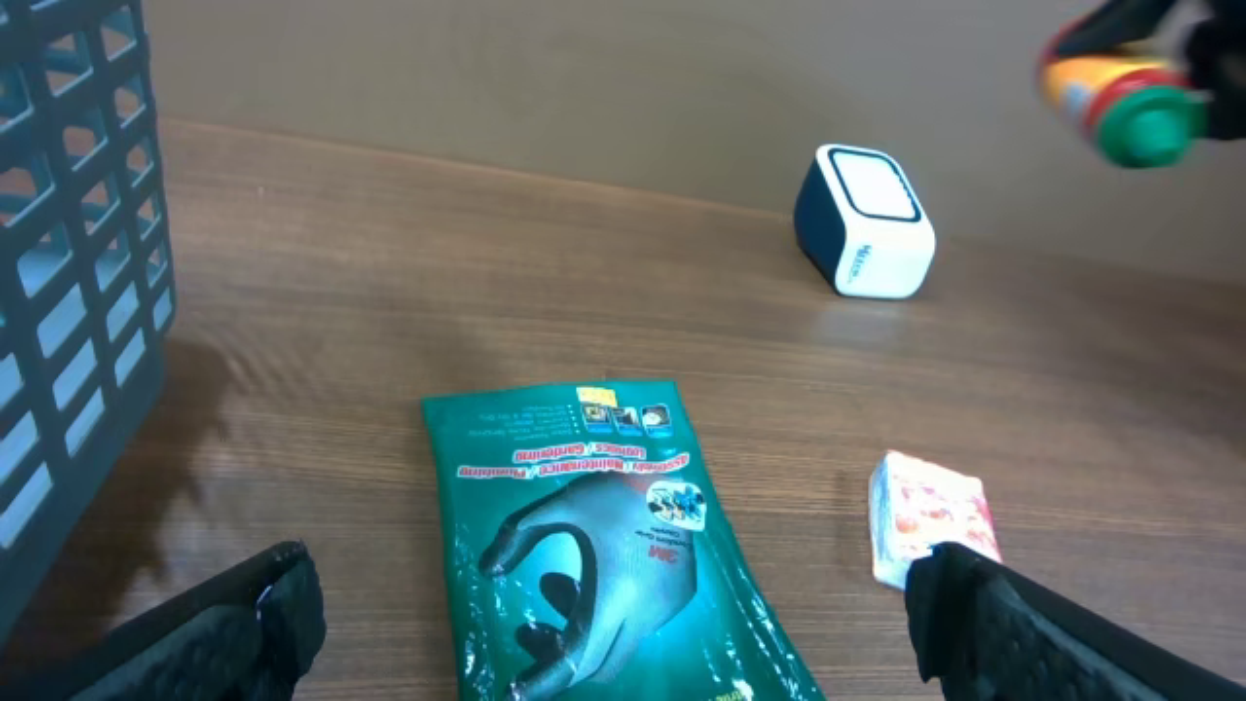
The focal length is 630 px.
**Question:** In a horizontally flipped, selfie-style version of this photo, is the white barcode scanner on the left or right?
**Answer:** left

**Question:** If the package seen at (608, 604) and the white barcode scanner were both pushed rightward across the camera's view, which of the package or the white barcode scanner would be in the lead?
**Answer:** the white barcode scanner

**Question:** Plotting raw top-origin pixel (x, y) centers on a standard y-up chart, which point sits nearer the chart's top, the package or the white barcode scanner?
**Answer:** the package

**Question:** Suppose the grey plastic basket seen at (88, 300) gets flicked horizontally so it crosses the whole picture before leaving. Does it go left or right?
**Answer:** right

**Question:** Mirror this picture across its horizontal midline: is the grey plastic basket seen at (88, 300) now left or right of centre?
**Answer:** left

